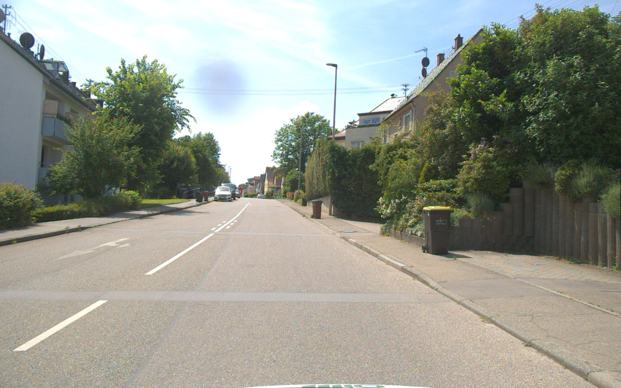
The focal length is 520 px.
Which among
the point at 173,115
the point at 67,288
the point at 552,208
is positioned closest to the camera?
the point at 67,288

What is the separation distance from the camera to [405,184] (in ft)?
57.0

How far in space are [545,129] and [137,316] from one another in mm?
10590

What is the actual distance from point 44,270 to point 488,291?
25.6ft

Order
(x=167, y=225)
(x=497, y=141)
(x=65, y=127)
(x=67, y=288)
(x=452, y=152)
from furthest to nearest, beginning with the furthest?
(x=65, y=127), (x=167, y=225), (x=452, y=152), (x=497, y=141), (x=67, y=288)

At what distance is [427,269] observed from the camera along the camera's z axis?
388 inches

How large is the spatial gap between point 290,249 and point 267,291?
5.97 metres

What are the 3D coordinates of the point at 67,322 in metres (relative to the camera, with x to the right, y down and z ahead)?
(-2.84, 1.44, 5.98)

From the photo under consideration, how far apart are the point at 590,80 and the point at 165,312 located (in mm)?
10433

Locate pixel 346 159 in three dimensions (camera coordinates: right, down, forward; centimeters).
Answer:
(175, -172, 2971)

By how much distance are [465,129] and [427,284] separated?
757 centimetres

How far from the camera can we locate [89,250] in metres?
12.7

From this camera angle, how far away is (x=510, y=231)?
13.7 metres

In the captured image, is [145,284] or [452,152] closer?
[145,284]

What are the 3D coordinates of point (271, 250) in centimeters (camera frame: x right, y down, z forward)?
(-113, 147, 1351)

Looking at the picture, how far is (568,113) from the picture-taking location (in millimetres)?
12180

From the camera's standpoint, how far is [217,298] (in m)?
7.48

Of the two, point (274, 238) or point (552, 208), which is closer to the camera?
point (552, 208)

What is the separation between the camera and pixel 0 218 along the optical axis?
1535 centimetres

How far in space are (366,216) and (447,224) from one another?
688 inches

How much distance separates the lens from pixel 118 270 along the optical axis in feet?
32.7

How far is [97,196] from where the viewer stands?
83.5ft

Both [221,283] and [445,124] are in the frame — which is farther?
[445,124]
